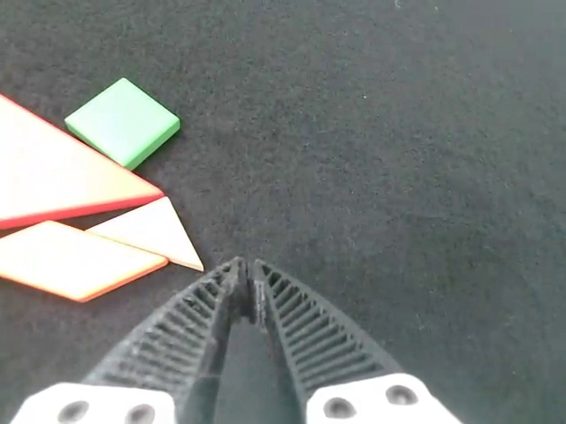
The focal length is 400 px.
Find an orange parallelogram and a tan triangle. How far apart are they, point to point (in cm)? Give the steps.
Orange parallelogram: pixel (72, 258), depth ≈ 15.1 cm
Tan triangle: pixel (151, 231), depth ≈ 16.0 cm
Offset in the image plane ≈ 2.8 cm
Depth offset = 16.0 − 15.1 = 0.9 cm
Distance = √(offset in the image plane² + depth offset²) = √(2.8² + 0.9²) = 2.9 cm
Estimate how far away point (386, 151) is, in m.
0.20
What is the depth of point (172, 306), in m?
0.10
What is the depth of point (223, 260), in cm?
16.5
